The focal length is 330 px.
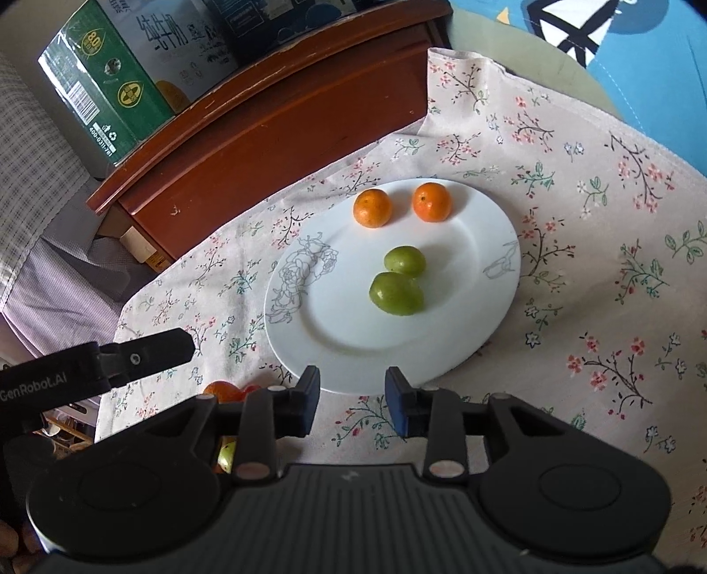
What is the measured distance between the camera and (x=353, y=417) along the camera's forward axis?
0.195 meters

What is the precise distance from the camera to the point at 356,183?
34.8 cm

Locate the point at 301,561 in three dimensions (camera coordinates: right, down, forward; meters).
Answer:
(-0.007, 0.037, 0.034)

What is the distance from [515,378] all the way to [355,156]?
0.307 meters

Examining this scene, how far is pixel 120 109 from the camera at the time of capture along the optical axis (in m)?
0.251

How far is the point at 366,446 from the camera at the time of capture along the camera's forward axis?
0.182 metres

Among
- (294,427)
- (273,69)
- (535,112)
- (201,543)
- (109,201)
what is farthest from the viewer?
(109,201)

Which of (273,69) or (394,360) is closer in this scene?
(394,360)

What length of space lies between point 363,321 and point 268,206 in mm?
223

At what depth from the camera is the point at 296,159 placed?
1.189 ft

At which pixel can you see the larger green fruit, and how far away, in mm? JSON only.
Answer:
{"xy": [396, 293], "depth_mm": 210}

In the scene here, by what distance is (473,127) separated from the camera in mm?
304

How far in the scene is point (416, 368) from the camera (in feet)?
0.617

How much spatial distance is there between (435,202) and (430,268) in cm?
5.2

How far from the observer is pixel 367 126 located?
34.7 cm

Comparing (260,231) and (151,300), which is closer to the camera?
(260,231)

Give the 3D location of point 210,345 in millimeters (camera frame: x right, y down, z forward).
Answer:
(-134, 47, 297)

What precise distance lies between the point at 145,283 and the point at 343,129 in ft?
1.643
